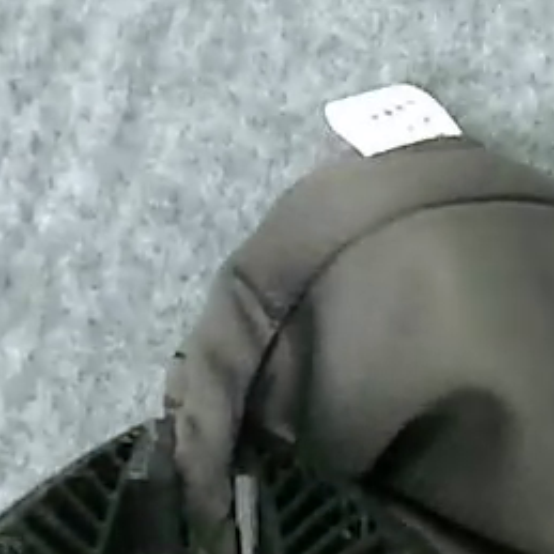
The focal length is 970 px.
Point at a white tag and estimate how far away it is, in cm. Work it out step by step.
Pixel: (381, 120)
Opposite edges: (335, 130), (441, 106)
Size in the image = √((441 - 335)² + (130 - 106)²) = 109 px
Physical size ≈ 1.6 cm
Distance = focal length · physical size / size in the image = 970 · 1.6 / 109 = 14.2 cm
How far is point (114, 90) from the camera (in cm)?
14.7
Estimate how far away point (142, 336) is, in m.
0.15
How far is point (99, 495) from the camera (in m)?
0.11
